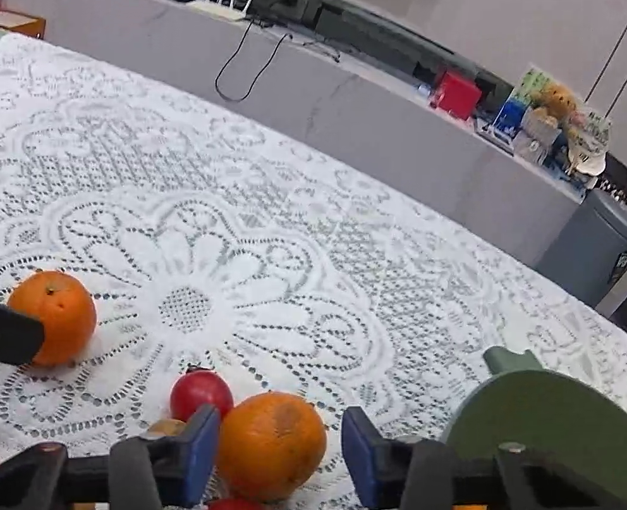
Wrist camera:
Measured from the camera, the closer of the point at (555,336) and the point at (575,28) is the point at (555,336).
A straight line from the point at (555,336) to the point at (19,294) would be 43.6 centimeters long.
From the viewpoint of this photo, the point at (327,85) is 145.6 centimeters away.
